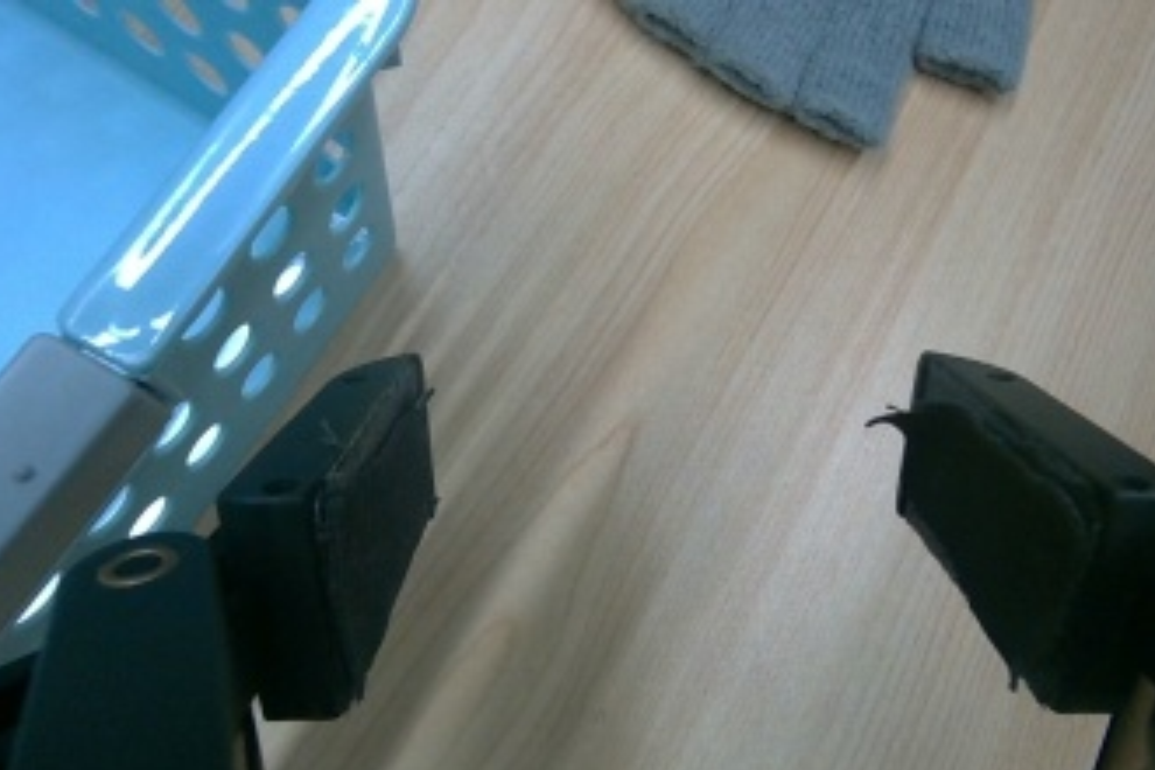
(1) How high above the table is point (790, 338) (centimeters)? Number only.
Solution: 0.0
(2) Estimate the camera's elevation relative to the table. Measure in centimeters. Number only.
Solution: 15.9
